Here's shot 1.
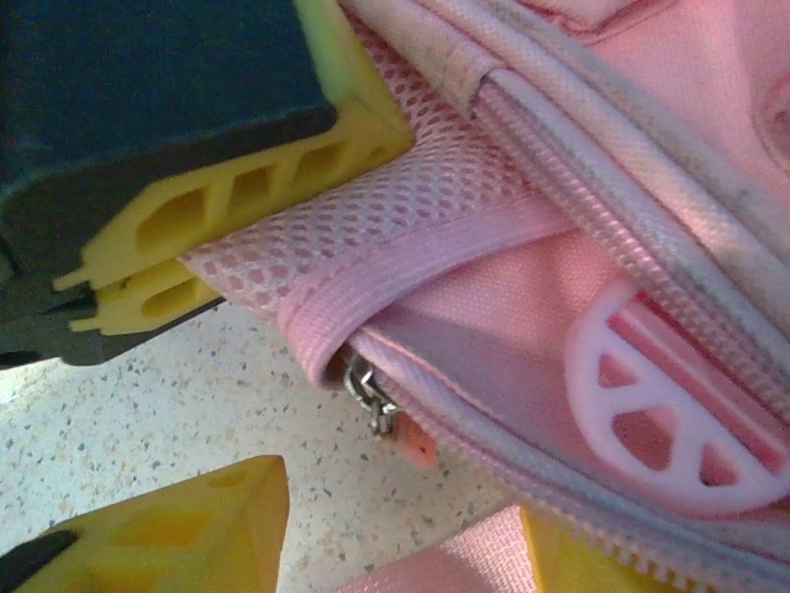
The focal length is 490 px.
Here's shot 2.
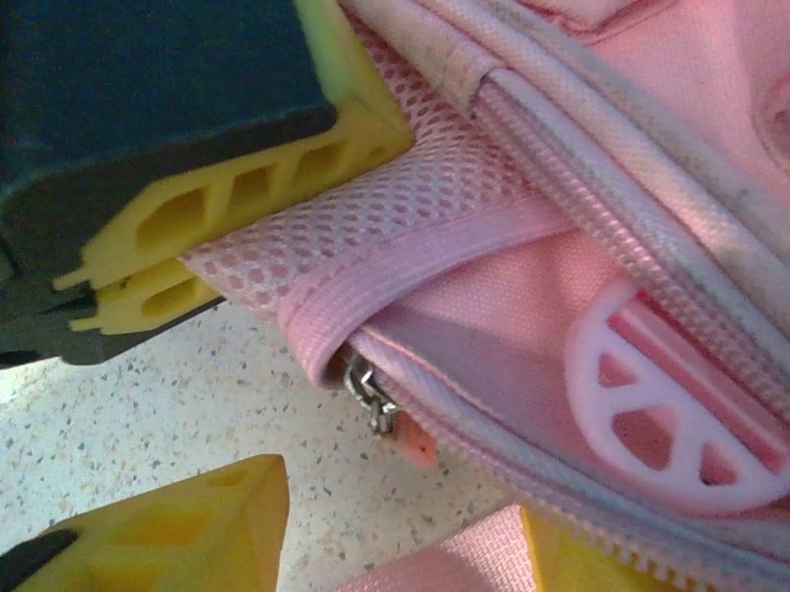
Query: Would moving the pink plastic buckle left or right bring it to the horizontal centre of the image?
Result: left
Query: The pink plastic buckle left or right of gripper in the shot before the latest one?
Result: right
